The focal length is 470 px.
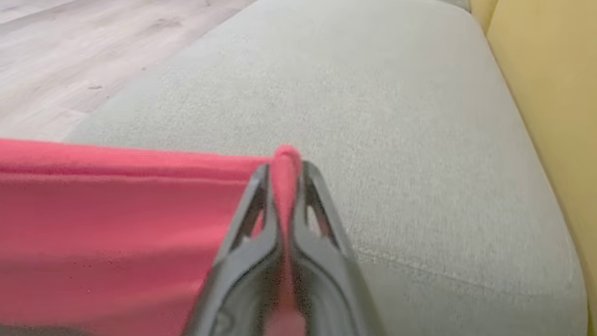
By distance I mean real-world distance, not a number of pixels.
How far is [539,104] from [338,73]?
0.320 m

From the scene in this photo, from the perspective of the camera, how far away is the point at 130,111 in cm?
52.1

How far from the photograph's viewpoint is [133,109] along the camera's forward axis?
525mm

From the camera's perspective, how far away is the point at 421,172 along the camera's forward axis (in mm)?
487

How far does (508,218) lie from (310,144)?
20.4 centimetres

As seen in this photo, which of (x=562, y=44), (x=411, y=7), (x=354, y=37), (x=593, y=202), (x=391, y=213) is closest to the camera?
(x=391, y=213)

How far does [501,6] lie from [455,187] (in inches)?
34.38

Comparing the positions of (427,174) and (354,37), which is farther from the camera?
(354,37)

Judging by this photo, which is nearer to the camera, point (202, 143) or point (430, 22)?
point (202, 143)

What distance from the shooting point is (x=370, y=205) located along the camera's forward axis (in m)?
0.440

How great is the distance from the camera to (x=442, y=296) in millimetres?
405

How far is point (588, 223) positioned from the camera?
0.497m

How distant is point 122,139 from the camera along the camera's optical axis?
47.2 cm

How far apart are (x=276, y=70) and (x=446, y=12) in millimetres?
678

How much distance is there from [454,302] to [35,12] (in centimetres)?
191.0

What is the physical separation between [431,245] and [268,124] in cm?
20.9

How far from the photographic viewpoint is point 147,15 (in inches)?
74.99

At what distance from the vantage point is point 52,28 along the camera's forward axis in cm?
164.1

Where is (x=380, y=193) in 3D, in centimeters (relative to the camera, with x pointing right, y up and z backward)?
(7.6, -2.4, -45.1)

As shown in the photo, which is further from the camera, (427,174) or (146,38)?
(146,38)

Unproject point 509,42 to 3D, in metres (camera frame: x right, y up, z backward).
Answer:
(0.443, 0.264, -0.997)

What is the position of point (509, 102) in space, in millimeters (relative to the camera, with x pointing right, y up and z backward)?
(318, 99, -720)

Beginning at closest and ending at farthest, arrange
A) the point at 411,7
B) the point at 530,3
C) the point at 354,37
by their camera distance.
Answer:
the point at 354,37 → the point at 530,3 → the point at 411,7
